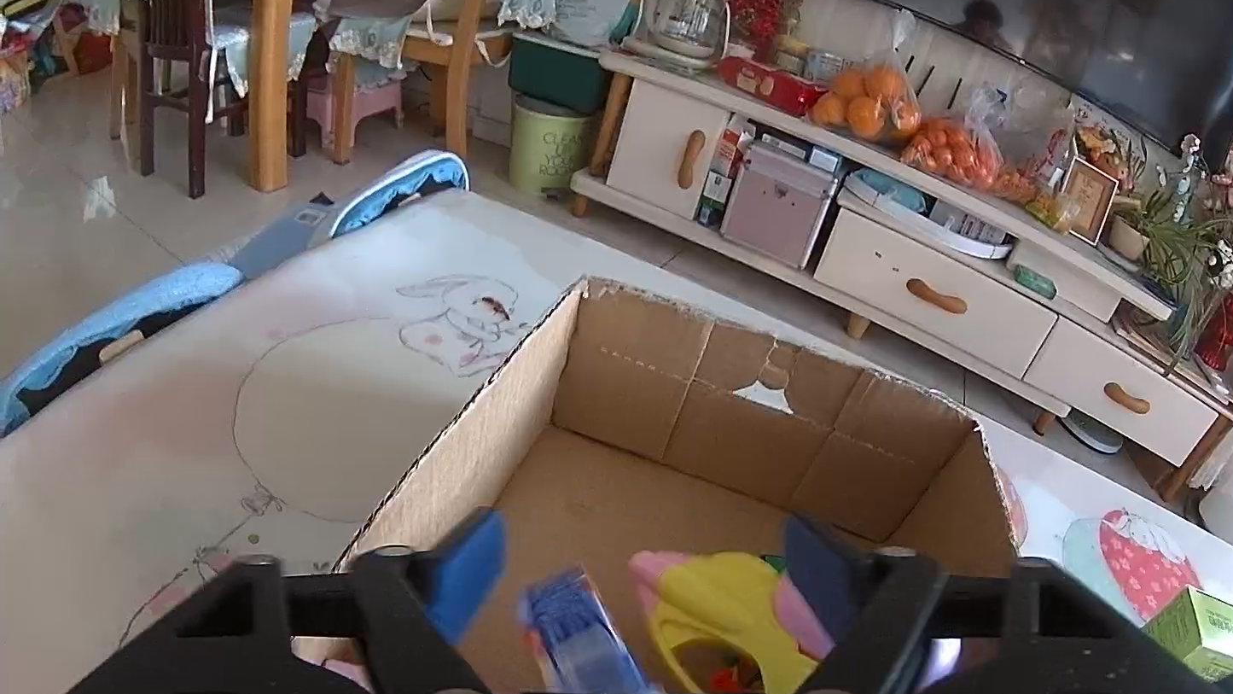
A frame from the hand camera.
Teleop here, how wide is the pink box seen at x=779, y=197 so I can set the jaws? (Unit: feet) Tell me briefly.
Maybe 0.6 ft.
